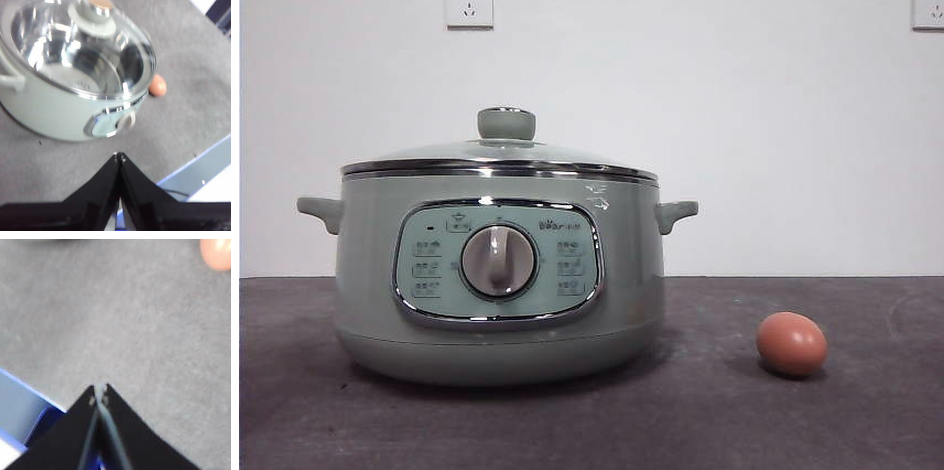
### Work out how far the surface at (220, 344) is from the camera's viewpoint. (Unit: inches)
Its depth is about 12.6 in.

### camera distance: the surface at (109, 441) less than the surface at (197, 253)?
Yes

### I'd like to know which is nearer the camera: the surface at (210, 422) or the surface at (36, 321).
The surface at (210, 422), by the look of it.

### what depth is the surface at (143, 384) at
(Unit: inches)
Close to 13.2 in.

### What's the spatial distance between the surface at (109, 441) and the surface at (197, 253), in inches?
That's roughly 10.6 in.

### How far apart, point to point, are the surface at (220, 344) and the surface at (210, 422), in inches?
Just about 2.4 in.

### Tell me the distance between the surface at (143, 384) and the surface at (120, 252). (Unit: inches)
Close to 4.9 in.

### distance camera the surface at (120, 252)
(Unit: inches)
It's about 14.3 in away.

